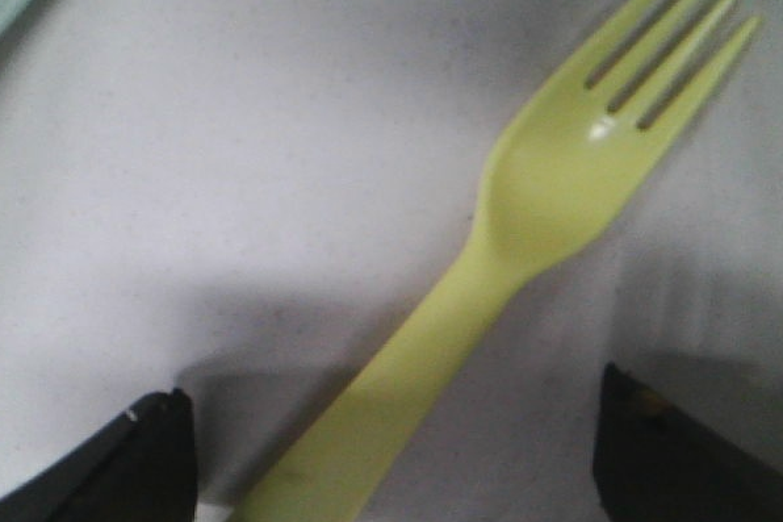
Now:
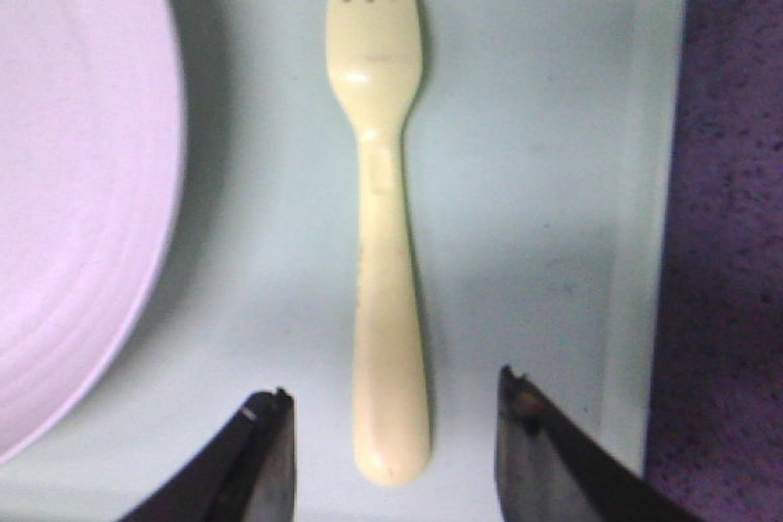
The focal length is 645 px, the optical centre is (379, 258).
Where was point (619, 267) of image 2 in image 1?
out of view
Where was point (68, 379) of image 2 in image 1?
out of view
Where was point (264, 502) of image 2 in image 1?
on the gripper
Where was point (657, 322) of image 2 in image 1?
out of view
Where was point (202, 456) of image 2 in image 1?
on the gripper
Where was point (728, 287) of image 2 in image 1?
out of view
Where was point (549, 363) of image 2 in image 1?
out of view
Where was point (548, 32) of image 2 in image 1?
out of view
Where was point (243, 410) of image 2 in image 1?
on the gripper
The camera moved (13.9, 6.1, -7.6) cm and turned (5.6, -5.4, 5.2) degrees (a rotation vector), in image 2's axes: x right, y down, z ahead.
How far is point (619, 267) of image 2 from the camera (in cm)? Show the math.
Match in image 1: out of view, so can't triangulate
Estimated depth ≈ 17.8 cm
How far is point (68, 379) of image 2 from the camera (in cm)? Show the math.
Match in image 1: out of view, so can't triangulate
Estimated depth ≈ 17.7 cm
